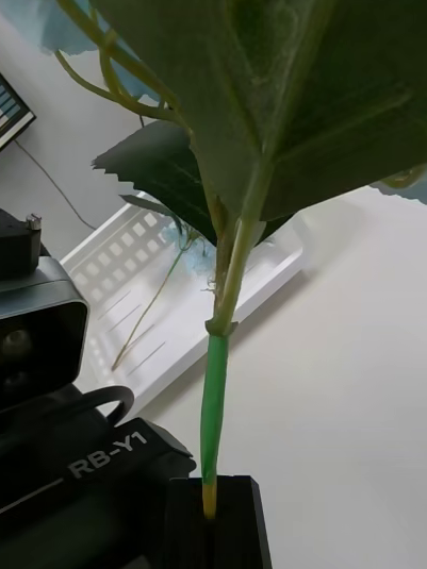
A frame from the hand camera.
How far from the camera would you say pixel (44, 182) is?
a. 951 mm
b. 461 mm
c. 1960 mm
c
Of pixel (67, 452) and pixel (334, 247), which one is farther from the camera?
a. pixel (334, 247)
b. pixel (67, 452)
a
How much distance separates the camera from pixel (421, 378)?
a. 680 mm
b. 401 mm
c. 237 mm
b
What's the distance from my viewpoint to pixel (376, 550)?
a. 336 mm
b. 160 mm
a
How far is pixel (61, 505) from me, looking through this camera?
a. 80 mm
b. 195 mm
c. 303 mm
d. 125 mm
d
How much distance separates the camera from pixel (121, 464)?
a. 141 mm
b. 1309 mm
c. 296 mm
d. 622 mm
a
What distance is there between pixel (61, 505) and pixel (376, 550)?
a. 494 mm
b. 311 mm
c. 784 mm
b
